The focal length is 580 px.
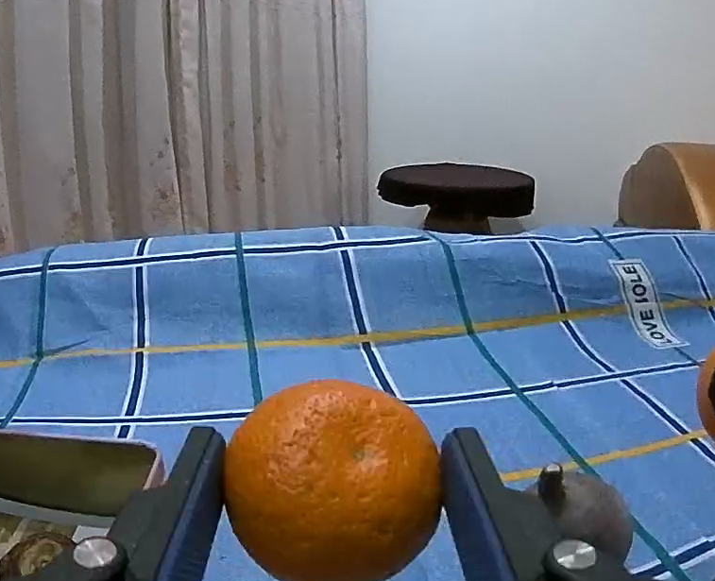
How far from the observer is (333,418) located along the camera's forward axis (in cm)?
11.3

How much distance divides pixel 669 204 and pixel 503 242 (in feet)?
4.022

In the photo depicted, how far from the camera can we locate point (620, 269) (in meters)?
0.445

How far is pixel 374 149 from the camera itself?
105.84 inches

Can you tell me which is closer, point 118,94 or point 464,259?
point 464,259

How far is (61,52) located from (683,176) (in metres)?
1.505

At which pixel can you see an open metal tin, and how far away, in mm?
(20, 455), 217 mm

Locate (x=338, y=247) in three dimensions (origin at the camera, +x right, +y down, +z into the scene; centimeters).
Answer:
(-1.4, -3.3, 43.9)

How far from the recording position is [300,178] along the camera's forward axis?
7.189 feet

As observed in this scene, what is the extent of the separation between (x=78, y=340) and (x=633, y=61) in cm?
252.2

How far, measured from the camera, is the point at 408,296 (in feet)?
1.387

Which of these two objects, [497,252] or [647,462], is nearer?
[647,462]

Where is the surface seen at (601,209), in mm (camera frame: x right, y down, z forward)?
(1112, -368, 2468)

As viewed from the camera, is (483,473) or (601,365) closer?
(483,473)

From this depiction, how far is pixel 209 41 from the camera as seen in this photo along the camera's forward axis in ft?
5.051

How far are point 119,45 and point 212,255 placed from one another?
1.117 meters

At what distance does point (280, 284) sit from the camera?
1.374ft

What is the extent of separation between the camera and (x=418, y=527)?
10.8 cm
